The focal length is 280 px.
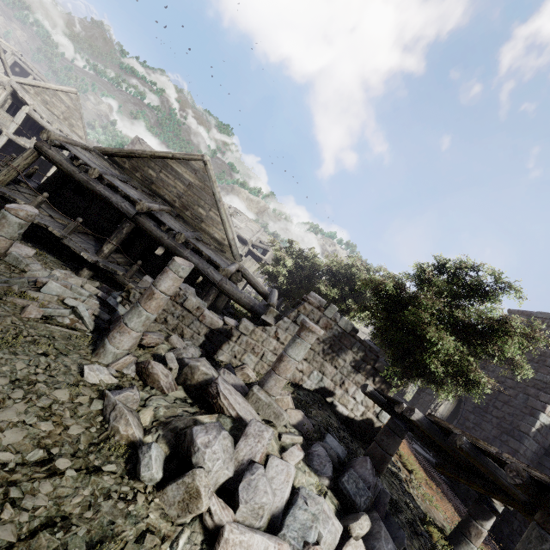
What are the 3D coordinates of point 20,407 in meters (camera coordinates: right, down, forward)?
(-3.69, 1.92, 3.98)

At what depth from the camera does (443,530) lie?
826cm

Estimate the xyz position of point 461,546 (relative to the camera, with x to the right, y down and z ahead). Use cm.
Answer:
(503, 732, 740)

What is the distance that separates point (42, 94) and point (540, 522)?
1360 inches

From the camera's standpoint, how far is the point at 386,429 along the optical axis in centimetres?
720

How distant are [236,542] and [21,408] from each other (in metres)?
3.54

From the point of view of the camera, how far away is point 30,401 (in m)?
4.18

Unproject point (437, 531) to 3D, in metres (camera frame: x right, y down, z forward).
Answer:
(4.80, 7.56, 8.11)

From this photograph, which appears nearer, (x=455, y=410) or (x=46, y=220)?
(x=46, y=220)

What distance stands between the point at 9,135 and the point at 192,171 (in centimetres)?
1680

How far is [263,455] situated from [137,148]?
46.0 metres

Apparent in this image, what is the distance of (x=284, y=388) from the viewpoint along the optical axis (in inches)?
340

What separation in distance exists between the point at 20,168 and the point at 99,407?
10.8 meters

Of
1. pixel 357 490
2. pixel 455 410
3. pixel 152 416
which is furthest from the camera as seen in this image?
pixel 455 410

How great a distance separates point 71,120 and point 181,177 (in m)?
21.3

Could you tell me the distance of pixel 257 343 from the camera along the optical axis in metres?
9.20

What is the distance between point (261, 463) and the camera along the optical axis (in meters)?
4.82

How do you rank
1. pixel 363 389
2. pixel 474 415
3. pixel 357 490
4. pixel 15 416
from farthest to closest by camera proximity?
pixel 474 415, pixel 363 389, pixel 357 490, pixel 15 416

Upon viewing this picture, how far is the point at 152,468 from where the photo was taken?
12.6 feet

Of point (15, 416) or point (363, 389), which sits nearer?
point (15, 416)

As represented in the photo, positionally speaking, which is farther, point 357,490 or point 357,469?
point 357,469

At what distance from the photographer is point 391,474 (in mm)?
9180

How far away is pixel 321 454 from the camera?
228 inches
